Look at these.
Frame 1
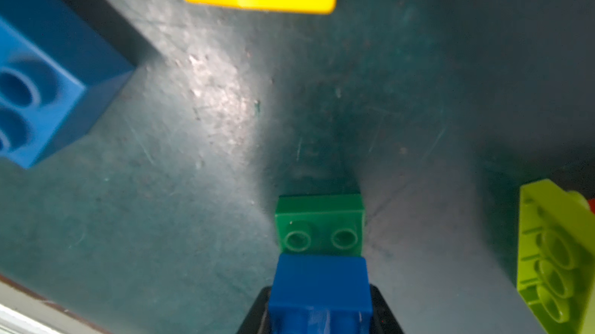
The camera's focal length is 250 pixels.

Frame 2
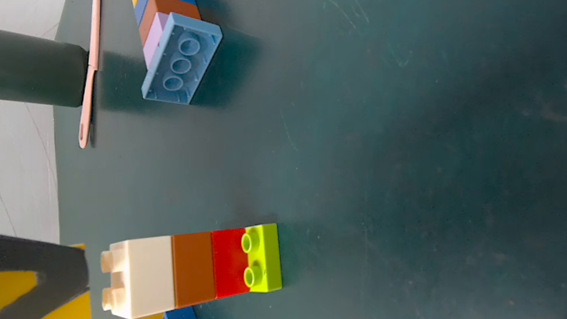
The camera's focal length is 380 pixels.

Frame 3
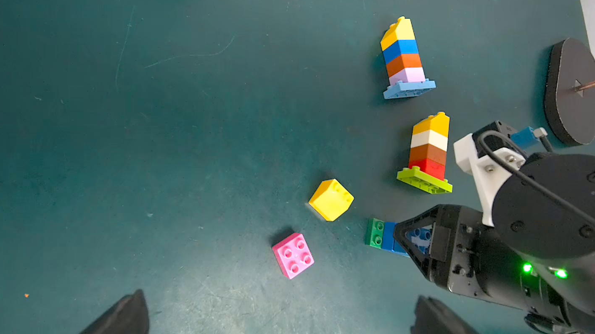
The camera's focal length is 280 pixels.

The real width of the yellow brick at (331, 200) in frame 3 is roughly 0.04 metres.
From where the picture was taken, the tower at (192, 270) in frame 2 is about 0.19 metres away.
